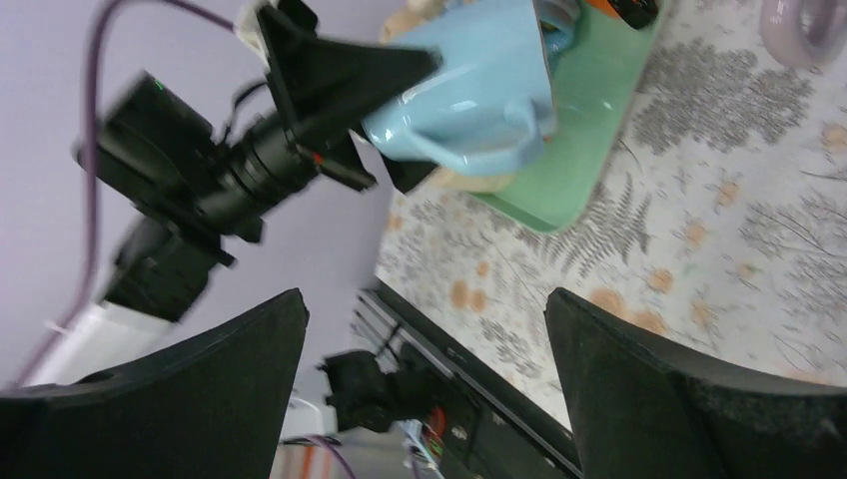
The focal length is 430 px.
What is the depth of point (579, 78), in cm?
42.1
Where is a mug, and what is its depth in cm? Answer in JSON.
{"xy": [468, 122], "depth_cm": 23.6}
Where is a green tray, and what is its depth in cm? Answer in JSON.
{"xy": [545, 199], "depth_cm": 44.2}
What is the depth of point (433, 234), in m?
0.624
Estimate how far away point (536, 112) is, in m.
0.226
